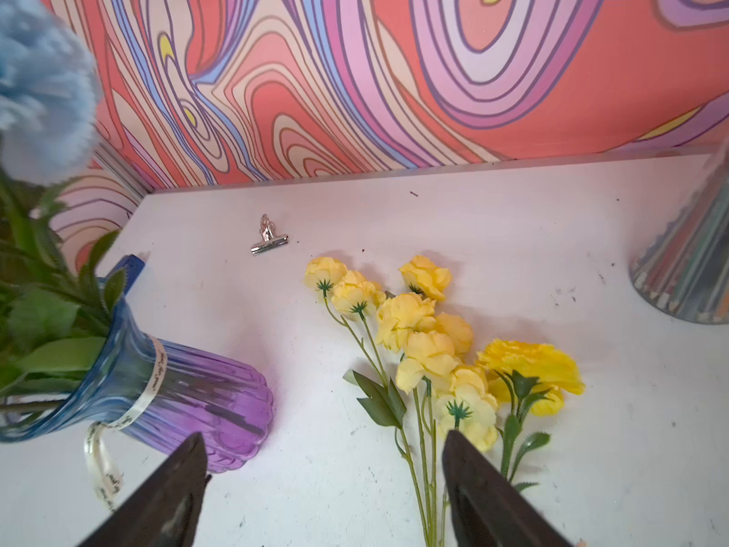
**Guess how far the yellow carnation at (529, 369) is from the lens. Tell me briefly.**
The camera is 272 mm from the yellow carnation at (529, 369).

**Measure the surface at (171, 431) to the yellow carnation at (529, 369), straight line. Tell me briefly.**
About 297 mm.

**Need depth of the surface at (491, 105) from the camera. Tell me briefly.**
I'd say 426 mm.

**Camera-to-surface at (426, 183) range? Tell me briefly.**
Depth: 489 mm.

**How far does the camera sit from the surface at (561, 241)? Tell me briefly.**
The depth is 387 mm.

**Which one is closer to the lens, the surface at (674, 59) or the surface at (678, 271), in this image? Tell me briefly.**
The surface at (678, 271), by the look of it.

